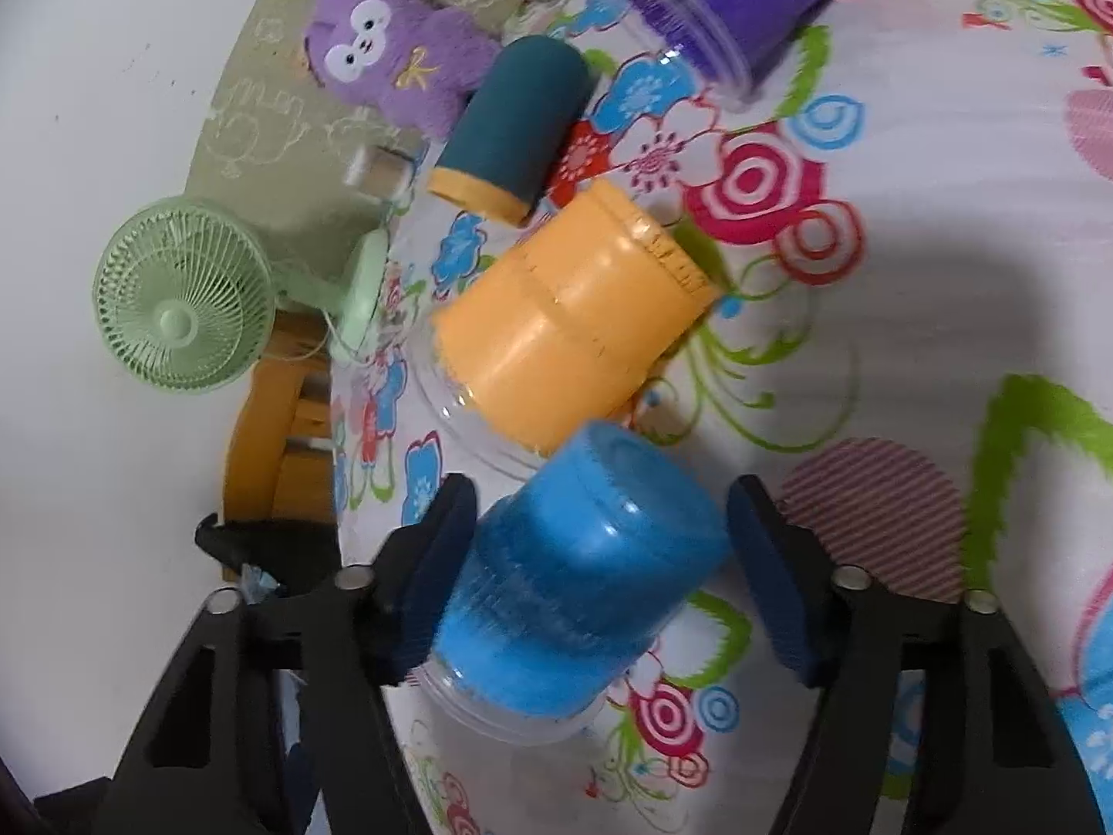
In terms of depth, which comes first from the camera: the orange cup at (568, 322) or the blue cup at (581, 566)?
Going with the blue cup.
Exceeds 10 centimeters in width: the orange cup at (568, 322)? (Y/N)
N
The orange cup at (568, 322) to the blue cup at (581, 566), how far (cm)? Roughly is fine.
Somewhere around 6 centimeters.
